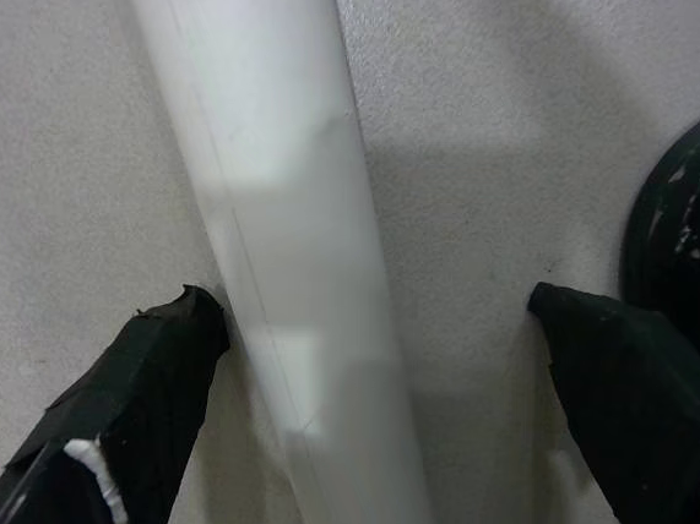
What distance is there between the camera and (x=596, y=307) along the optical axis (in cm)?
8.0

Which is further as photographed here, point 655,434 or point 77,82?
point 77,82

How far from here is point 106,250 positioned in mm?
101

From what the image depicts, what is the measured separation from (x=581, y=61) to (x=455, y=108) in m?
0.03

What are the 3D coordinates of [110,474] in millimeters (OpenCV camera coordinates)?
(-29, 26, 60)

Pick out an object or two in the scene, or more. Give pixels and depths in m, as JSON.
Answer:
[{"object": "leg", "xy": [282, 249], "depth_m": 0.078}]

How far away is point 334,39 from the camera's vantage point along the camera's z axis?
0.08 metres

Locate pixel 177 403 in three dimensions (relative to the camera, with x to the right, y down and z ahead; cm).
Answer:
(-2.6, 2.2, 7.6)

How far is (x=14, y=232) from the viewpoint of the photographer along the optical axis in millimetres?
101

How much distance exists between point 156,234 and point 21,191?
2.8 centimetres

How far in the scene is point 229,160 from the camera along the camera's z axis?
0.07 metres

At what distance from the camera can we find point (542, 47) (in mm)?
94

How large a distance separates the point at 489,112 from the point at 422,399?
0.203 ft

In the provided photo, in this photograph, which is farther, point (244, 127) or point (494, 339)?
point (494, 339)

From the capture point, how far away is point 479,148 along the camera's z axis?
98 millimetres

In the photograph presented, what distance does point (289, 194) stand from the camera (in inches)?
2.96
